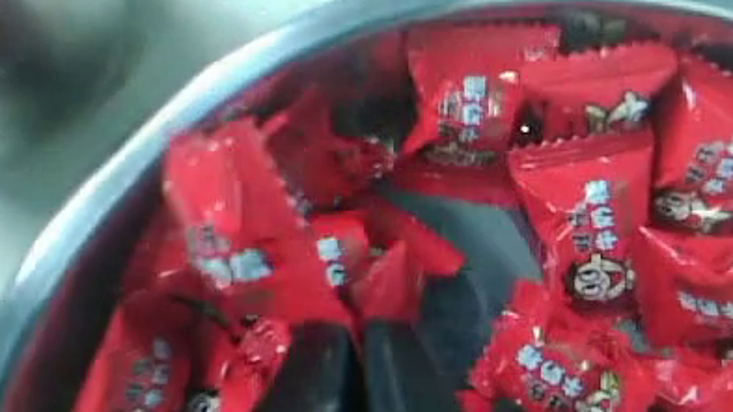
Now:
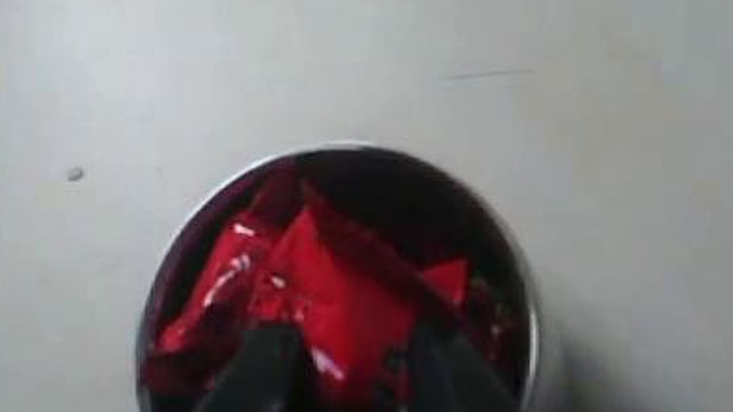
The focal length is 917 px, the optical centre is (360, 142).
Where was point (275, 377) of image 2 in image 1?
on the gripper
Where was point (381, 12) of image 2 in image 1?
out of view
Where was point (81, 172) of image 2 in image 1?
out of view
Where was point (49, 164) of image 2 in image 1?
out of view
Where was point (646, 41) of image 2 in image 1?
out of view
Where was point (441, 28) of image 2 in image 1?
out of view
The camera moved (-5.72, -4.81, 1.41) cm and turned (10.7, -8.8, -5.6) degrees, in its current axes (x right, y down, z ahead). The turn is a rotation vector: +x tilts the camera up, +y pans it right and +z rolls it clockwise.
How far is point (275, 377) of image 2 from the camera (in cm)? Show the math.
Match in image 1: it moves with the camera, so can't triangulate
Depth by eye ≈ 9.8 cm
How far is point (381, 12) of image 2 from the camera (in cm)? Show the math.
Match in image 1: out of view, so can't triangulate
Depth by eye ≈ 25.4 cm
